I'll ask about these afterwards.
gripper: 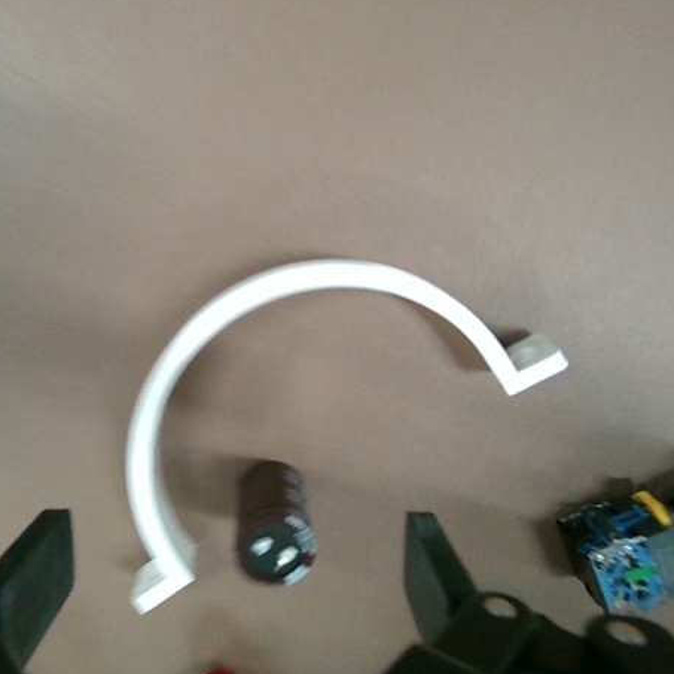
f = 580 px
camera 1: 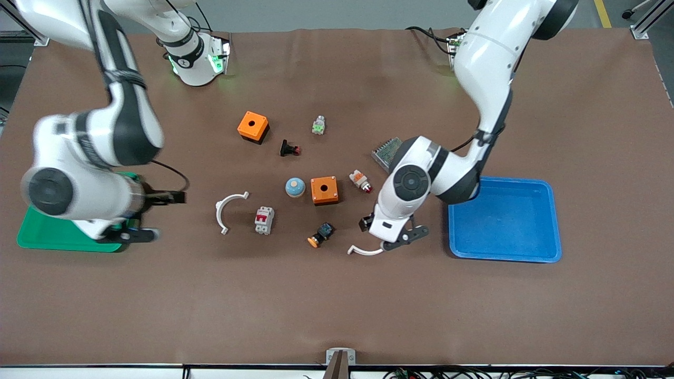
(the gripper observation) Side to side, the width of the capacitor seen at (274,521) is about 2.7 cm.
